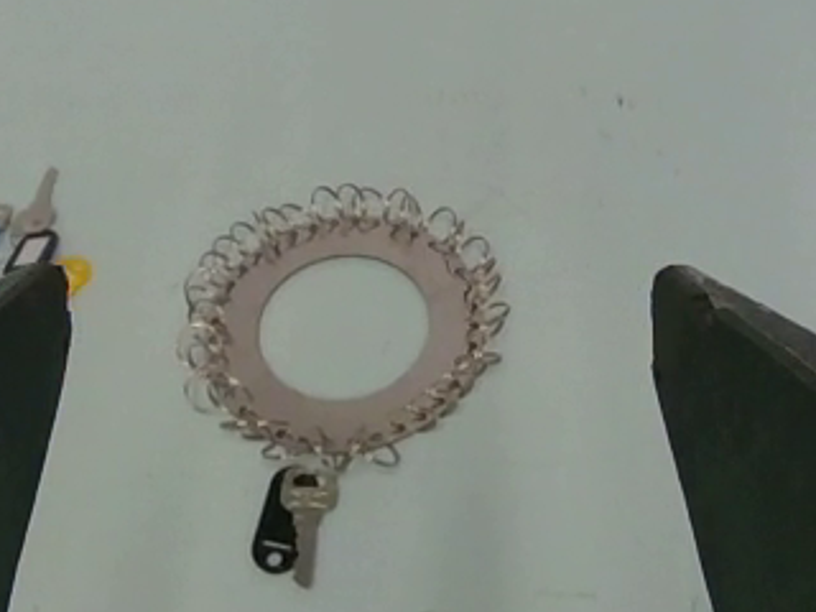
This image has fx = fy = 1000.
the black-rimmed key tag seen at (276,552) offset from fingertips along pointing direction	0.059 meters
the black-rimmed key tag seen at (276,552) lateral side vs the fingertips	left
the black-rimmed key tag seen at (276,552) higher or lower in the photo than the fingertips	lower
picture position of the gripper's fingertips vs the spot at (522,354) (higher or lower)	higher
